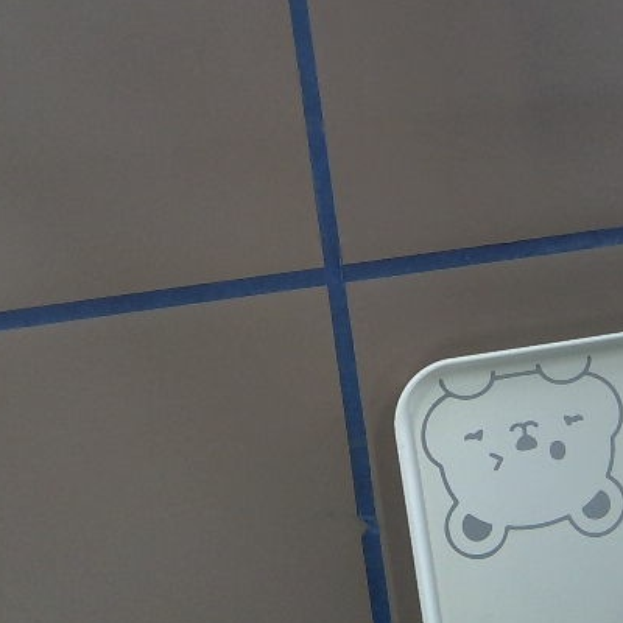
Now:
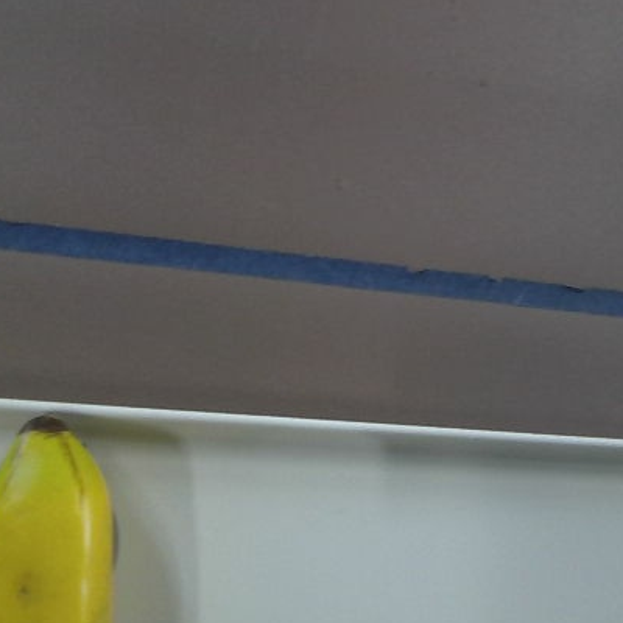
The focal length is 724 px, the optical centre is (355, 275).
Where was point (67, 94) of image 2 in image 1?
[515, 155]
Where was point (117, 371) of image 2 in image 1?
[591, 313]
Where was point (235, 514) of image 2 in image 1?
out of view
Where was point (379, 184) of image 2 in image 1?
out of view
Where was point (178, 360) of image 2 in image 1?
[621, 299]
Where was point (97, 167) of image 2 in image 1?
[545, 197]
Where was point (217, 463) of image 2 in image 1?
out of view
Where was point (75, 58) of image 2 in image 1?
[512, 131]
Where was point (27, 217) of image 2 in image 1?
[517, 237]
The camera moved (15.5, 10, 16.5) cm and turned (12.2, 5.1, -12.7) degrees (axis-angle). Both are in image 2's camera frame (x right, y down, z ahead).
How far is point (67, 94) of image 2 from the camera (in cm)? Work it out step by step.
Same point in image 1: (515, 155)
Lens distortion: small
Without the rotation = (515, 155) rotated by (-12.2, -5.1, 12.7) degrees = (453, 340)
Parallax in x = 453 - 67 = 386 px
Pixels from centre = 453 - 355 = 98 px
Depth = (focal length * move right - pixels from centre * move ahead) / parallax = (724 * 15.5 - 98 * 16.5) / 386 = (11222 - 1617) / 386 = 9605 / 386 = 24.9 cm
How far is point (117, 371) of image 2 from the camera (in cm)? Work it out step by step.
Same point in image 1: (591, 313)
Lens distortion: small
Without the rotation = (591, 313) rotated by (-12.2, -5.1, 12.7) degrees = (499, 513)
Parallax in x = 499 - 117 = 382 px
Pixels from centre = 499 - 355 = 144 px
Depth = (focal length * move right - pixels from centre * move ahead) / parallax = (724 * 15.5 - 144 * 16.5) / 382 = (11222 - 2376) / 382 = 8846 / 382 = 23.2 cm
